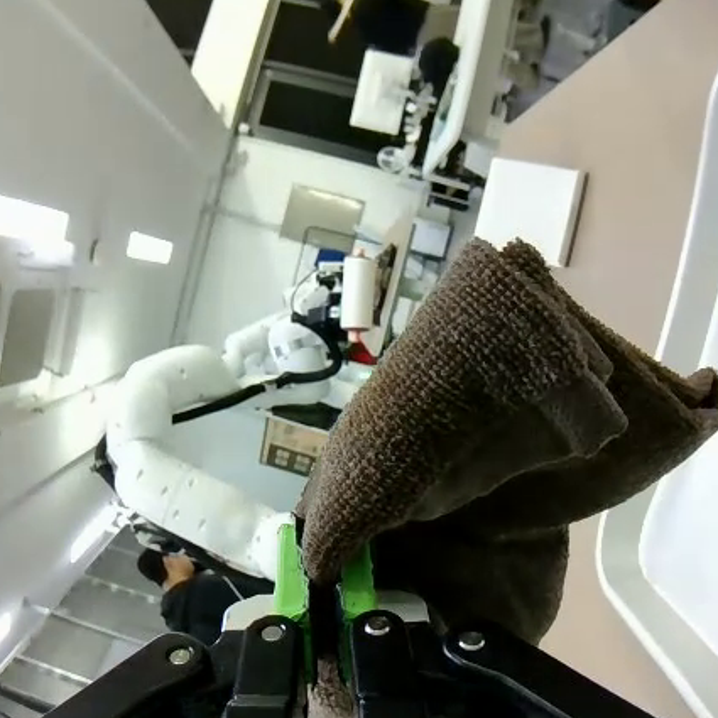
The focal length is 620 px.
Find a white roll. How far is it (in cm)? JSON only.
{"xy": [359, 276], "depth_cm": 87.8}
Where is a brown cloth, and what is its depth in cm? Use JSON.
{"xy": [509, 419], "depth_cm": 11.1}
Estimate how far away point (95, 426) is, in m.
4.326
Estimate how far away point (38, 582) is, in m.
3.779
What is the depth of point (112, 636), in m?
3.812
